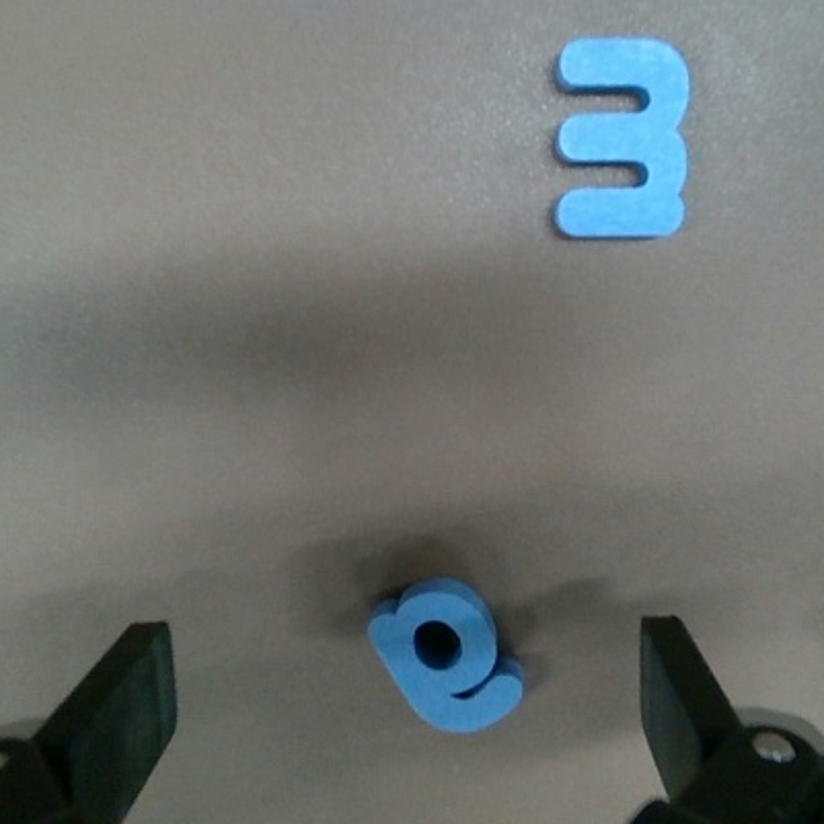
Input: distance from camera to the blue letter located at (444,656)?
A) 0.17 meters B) 0.08 meters C) 0.12 meters
Output: A
